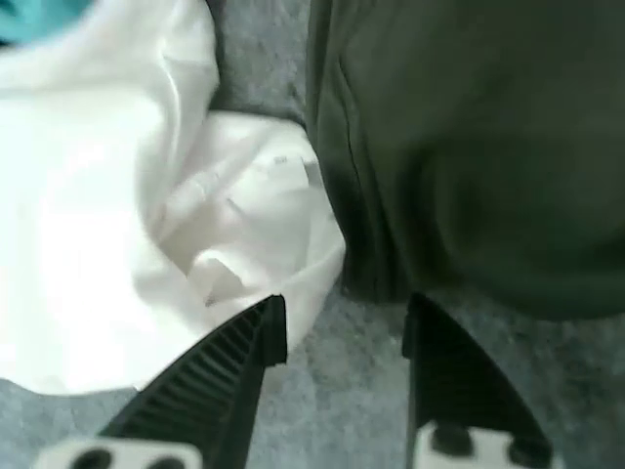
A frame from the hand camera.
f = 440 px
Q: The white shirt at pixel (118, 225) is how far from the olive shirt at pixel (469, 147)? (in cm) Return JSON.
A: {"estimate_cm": 10.8}
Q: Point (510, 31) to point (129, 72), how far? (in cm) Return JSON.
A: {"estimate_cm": 11.2}
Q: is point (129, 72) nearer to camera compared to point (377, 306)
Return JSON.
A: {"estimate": true}
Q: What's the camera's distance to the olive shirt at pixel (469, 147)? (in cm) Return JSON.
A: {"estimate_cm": 13.9}
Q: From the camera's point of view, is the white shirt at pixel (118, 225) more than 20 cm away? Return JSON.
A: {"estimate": false}
